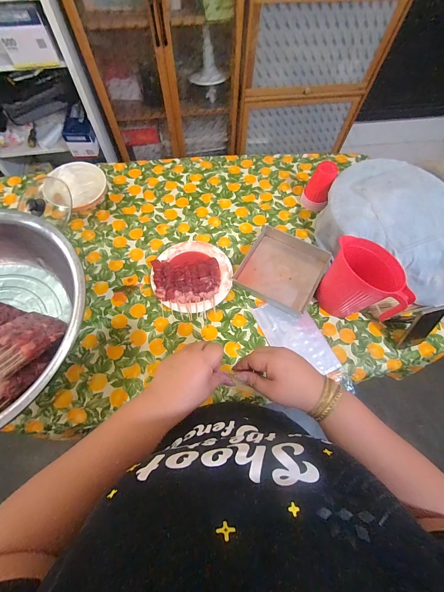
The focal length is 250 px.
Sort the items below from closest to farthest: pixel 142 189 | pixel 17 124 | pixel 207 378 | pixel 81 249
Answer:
pixel 207 378
pixel 81 249
pixel 142 189
pixel 17 124

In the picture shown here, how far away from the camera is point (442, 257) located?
2.326ft

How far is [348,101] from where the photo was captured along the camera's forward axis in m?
1.166

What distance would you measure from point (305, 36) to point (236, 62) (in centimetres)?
26.0

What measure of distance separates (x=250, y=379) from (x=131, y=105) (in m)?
1.280

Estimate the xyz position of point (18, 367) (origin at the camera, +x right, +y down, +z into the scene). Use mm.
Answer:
(-481, 168, 599)

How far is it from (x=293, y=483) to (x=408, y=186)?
86.6 cm

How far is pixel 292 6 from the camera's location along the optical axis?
854 mm

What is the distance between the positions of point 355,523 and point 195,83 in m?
1.393

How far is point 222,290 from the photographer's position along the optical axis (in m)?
0.779

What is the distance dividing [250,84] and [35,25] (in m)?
0.739

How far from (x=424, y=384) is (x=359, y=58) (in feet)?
5.252

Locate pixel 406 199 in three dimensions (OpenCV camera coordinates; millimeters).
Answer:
(525, -275, 722)

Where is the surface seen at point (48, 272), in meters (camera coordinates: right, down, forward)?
(-0.535, -0.071, 0.781)

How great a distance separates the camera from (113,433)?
0.971 feet

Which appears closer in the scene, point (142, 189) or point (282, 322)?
point (282, 322)

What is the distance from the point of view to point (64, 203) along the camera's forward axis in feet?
2.712

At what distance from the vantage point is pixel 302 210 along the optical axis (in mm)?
922

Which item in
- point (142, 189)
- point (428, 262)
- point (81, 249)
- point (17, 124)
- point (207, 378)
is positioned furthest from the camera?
point (17, 124)

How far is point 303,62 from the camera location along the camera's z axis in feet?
3.337

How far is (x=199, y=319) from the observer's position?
0.751 m

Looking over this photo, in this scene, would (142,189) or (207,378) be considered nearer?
(207,378)

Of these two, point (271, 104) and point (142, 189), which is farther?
point (271, 104)
